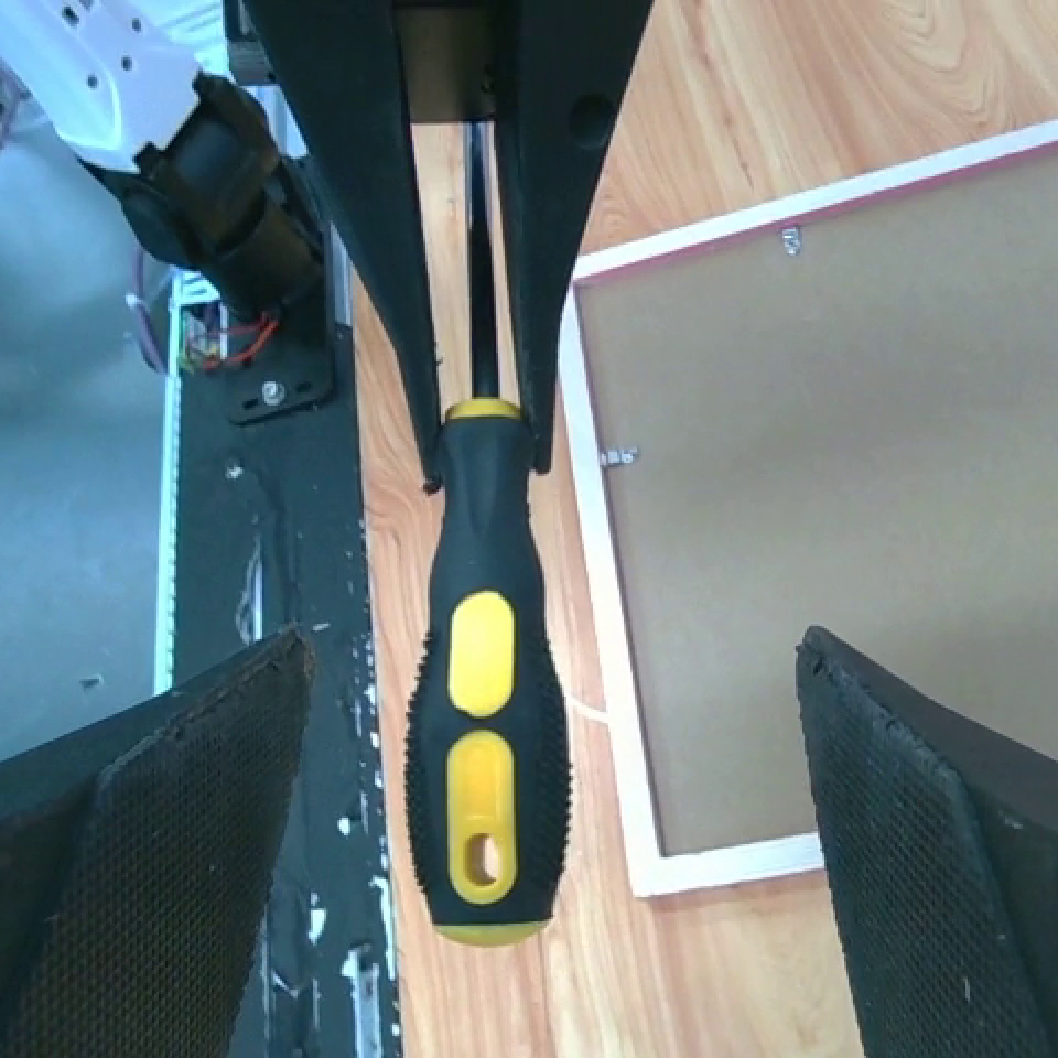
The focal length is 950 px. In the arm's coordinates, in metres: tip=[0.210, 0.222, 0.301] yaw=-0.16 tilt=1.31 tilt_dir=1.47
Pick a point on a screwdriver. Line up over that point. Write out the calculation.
Screwdriver: at (486, 737)
Going straight down, the gripper lands at: (732, 846)
Error right in the picture ≈ -0.017 m
Error up in the picture ≈ -0.009 m (measured in the arm's xy plane; from this camera angle, the point appears above the landing spot)
Picture right, in the arm's axes = (cos(yaw), sin(yaw)) = (cos(-0.16), sin(-0.16)) = (0.987, -0.159)
Picture up, in the arm's axes = (-sin(yaw), cos(yaw)) = (0.159, 0.987)
Move = error right * picture right + error up * picture up = -0.017 * (0.987, -0.159) + (-0.009) * (0.159, 0.987) = (-0.018, -0.006) m
Goal = tip + move = (0.210, 0.222) + (-0.018, -0.006) = (0.192, 0.216) m
Length of the move = sqrt((-0.018)^2 + (-0.006)^2) = 0.019 m
Lined up before the move (within 0.02 m)? 0.019 < 0.02, so yes
